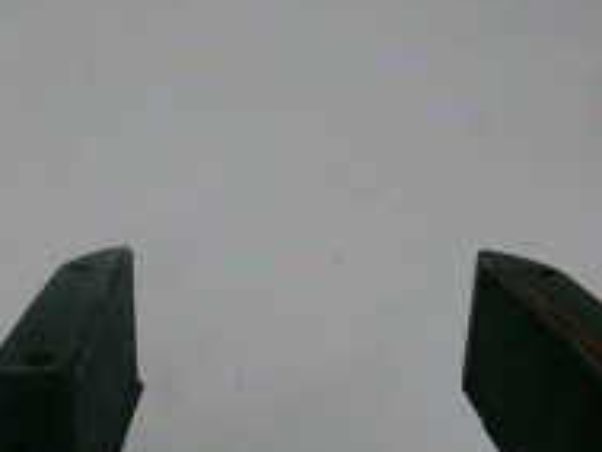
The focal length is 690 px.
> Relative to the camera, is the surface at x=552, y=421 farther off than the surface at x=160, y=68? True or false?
False
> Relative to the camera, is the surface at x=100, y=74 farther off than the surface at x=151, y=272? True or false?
True
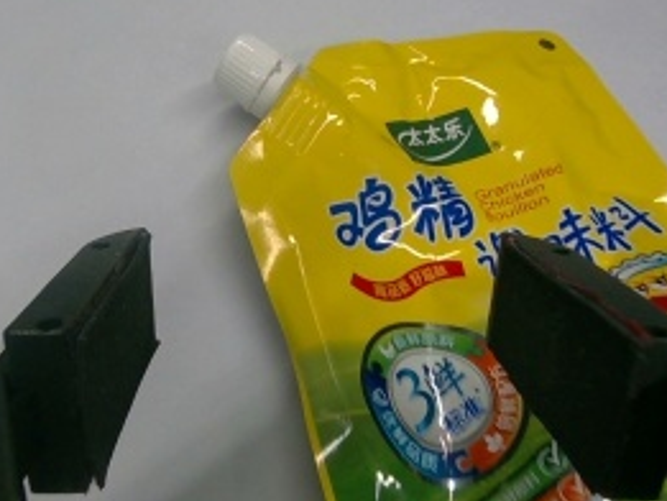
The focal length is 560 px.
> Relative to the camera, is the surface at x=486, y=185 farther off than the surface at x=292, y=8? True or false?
False
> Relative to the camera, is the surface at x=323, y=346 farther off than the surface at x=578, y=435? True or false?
True
